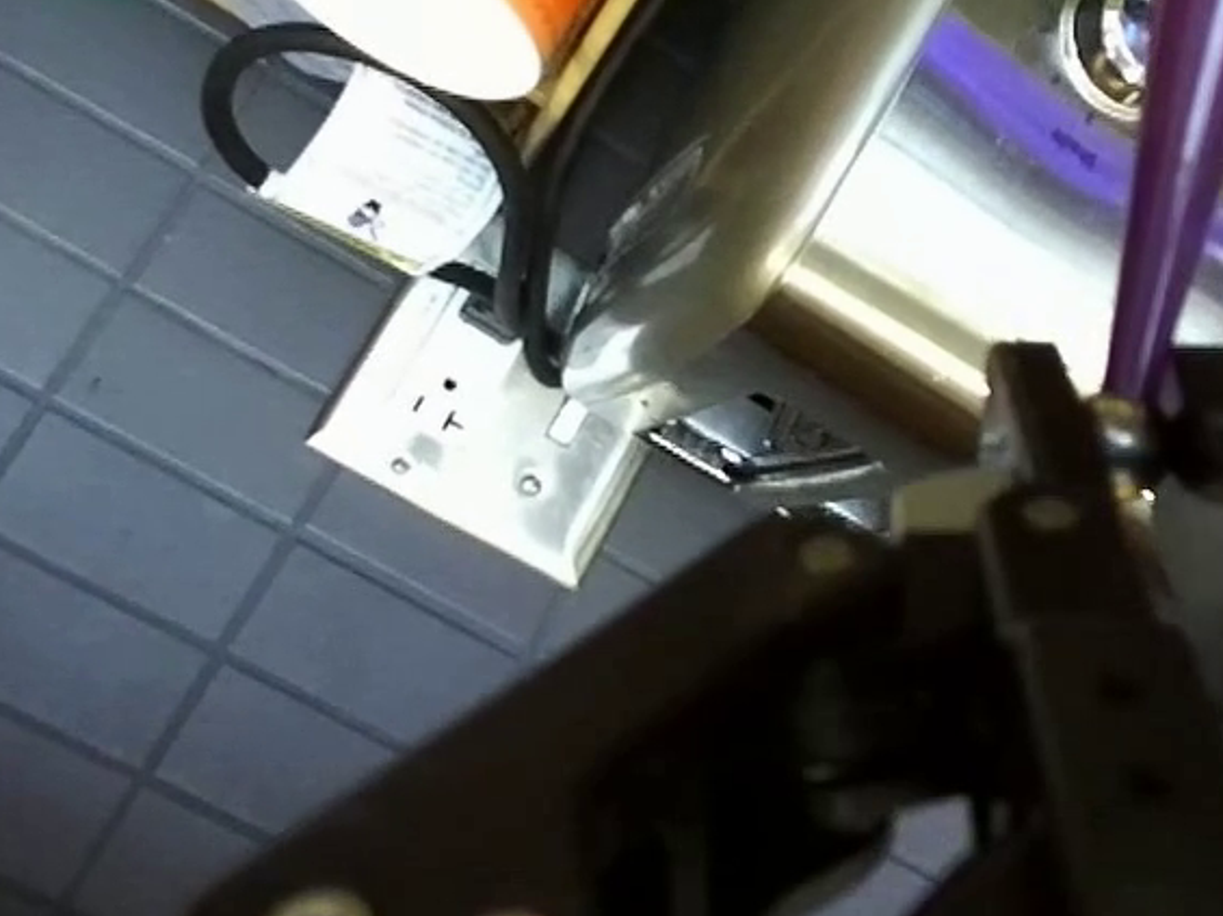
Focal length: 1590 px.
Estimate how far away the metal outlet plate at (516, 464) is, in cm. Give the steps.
Actual span ≈ 11.2 cm
Edges: (366, 358), (616, 508)
Apparent span = √((616 − 366)² + (508 − 358)²) = 292 px
Distance = focal length × actual span / apparent span = 1590 × 11.2 / 292 = 61.0 cm
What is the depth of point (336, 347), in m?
0.598
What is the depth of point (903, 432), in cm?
40.8
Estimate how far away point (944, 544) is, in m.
0.134
